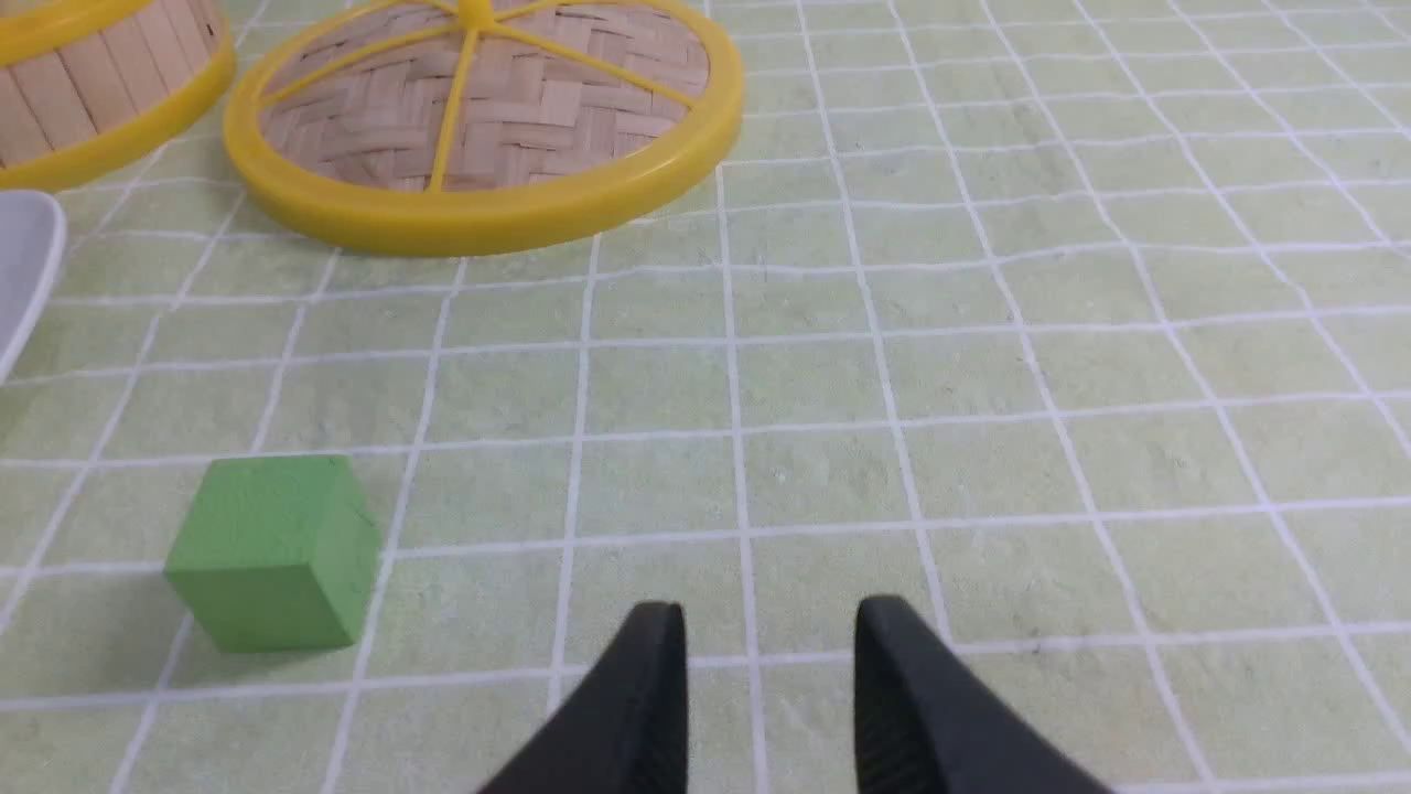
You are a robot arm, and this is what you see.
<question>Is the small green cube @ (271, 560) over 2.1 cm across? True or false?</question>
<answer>True</answer>
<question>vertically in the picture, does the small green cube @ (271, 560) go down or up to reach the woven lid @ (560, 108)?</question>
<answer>up</answer>
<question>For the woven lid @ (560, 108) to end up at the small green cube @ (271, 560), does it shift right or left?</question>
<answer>left</answer>
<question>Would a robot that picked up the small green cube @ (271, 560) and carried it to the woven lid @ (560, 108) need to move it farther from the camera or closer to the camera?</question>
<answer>farther</answer>
